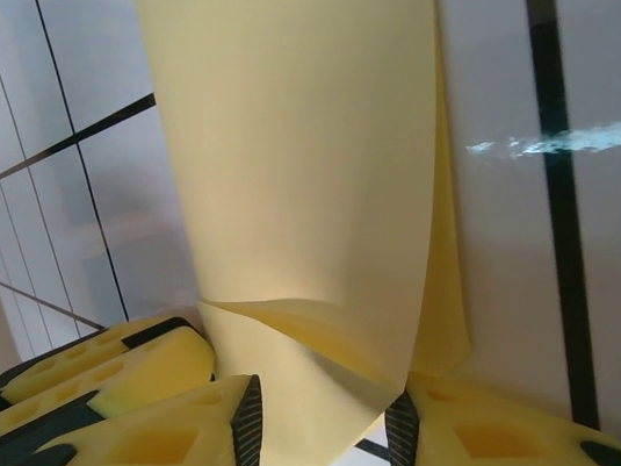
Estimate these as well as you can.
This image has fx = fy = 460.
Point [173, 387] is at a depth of 0.138 m.
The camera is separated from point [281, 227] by 0.112 m.
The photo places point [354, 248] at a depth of 0.096 m.
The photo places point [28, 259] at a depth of 0.356 m.
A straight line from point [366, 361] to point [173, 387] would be 0.067 m long.
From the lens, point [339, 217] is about 0.097 m away.
